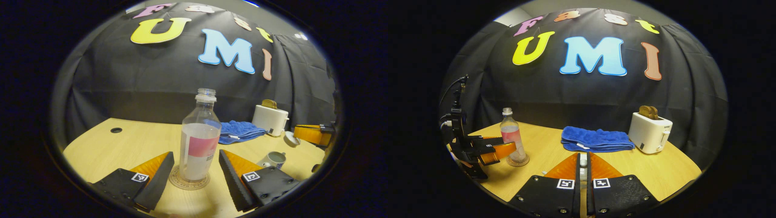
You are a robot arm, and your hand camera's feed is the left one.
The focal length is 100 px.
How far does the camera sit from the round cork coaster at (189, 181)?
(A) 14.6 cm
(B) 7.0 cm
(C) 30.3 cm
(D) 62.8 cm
(A)
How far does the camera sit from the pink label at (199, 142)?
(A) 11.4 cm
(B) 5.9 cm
(A)
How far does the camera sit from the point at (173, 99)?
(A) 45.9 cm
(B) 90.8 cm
(A)
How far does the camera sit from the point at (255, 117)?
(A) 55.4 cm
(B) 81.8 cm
(A)
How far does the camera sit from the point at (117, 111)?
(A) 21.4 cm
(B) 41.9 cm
(B)
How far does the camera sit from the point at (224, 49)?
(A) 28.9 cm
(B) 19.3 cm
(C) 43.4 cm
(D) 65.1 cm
(C)
